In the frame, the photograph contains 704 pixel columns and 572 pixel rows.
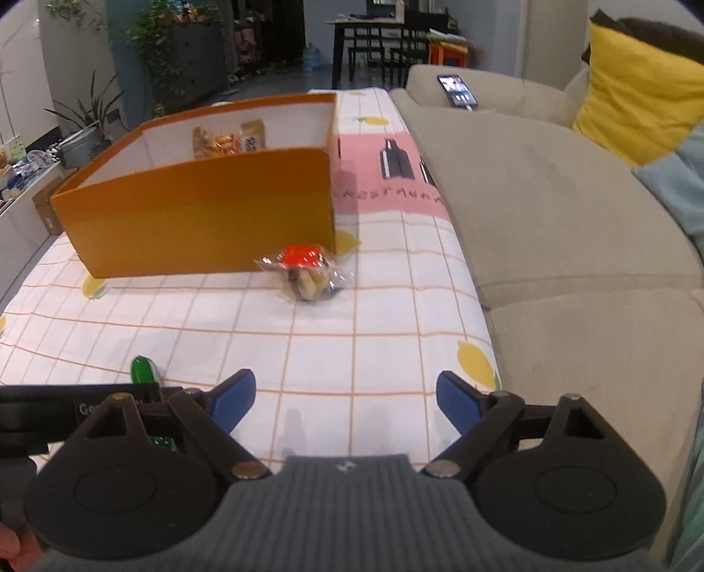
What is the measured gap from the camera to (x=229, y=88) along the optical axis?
3.261 metres

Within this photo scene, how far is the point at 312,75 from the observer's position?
3.436m

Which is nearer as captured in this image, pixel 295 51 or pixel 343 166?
pixel 343 166

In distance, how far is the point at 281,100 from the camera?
1.184 feet

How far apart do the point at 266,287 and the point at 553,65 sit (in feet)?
9.018

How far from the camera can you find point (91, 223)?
0.245 meters

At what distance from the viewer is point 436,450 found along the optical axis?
18.1cm

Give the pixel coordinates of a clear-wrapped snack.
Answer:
(308, 273)

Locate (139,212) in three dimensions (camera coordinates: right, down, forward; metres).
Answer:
(-0.183, -0.074, 0.241)

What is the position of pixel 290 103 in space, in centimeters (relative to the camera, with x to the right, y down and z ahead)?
(-7.3, -24.6, 36.4)

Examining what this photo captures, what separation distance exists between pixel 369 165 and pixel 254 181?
0.870 feet

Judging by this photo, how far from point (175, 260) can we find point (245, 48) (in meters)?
5.478

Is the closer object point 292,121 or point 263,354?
point 263,354

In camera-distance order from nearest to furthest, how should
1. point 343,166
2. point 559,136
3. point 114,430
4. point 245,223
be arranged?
1. point 114,430
2. point 245,223
3. point 343,166
4. point 559,136

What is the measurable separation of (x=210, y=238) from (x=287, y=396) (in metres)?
0.152

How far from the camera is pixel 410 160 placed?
0.458m

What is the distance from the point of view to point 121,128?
194.2 cm

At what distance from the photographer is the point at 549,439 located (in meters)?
0.061
